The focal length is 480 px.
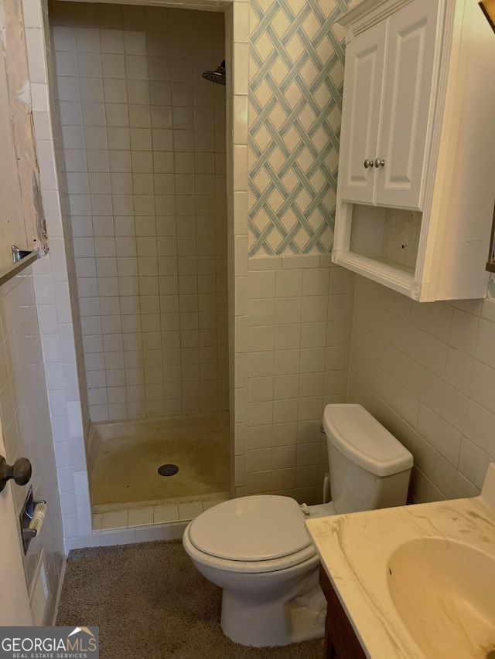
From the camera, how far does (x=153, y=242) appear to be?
2.73 metres

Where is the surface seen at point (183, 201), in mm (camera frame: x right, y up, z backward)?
(-359, 722, -2713)

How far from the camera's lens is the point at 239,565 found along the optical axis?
4.81 ft

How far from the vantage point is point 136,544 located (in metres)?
2.12

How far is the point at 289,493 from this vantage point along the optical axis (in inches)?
84.6

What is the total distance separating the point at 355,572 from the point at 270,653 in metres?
0.90

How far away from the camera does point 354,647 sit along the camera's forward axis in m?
0.92

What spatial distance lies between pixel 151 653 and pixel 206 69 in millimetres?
2656

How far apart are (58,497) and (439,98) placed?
190cm

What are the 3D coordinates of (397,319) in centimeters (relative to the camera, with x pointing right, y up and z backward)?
(51, 3, -164)

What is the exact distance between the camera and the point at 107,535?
6.83 feet

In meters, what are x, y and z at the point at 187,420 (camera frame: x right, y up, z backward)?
(-0.38, -0.58, -3.04)

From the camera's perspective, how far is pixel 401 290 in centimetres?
126

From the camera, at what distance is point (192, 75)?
255 cm

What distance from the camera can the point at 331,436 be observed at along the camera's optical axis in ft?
5.31

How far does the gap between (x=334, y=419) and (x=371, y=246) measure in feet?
2.02

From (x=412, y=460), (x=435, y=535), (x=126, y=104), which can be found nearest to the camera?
(x=435, y=535)

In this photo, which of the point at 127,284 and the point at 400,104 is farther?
the point at 127,284

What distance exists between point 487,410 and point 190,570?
1.38 metres

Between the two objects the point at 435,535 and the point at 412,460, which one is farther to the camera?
the point at 412,460

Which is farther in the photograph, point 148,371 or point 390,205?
point 148,371

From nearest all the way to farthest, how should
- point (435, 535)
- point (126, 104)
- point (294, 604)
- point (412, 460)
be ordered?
point (435, 535) < point (412, 460) < point (294, 604) < point (126, 104)

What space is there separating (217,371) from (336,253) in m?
1.53
